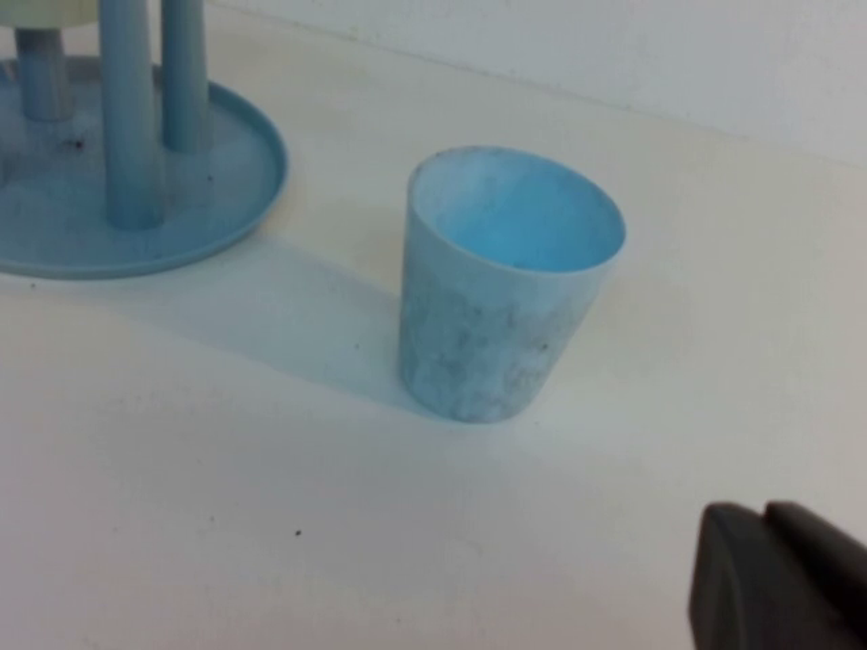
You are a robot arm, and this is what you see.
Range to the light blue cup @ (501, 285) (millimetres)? 266 mm
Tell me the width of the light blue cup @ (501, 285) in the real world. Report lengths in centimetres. 6.9 cm
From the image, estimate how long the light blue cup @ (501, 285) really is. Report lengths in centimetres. 10.5 cm
